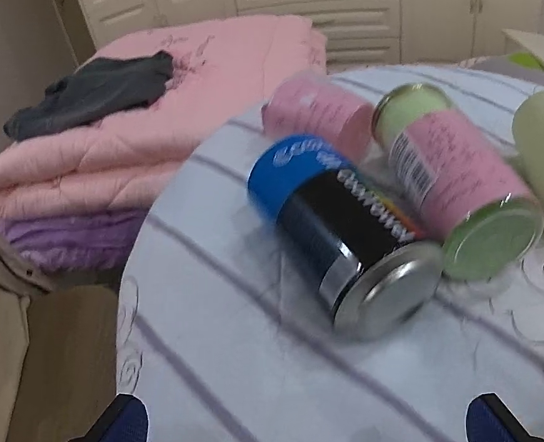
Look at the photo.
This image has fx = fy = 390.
1. Which object lies further away from the lens, pixel (213, 240) or pixel (146, 74)?
pixel (146, 74)
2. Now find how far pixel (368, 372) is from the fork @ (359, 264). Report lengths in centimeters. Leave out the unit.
Not in frame
3. Give the pixel coordinates of a pink-and-green can.
(463, 188)
4. How far from the camera would you say pixel (520, 39) is, in centimeters? Leave out the unit.
121.0
5. Need depth of the blue-and-black can @ (344, 232) from the camera. Report lengths in centimeters. Leave out the unit.
16.8
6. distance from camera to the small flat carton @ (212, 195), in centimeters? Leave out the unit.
Not in this picture
7. So how far away from us is the round table @ (313, 438) in this picture, in centimeters? Leave out the unit.
15.1
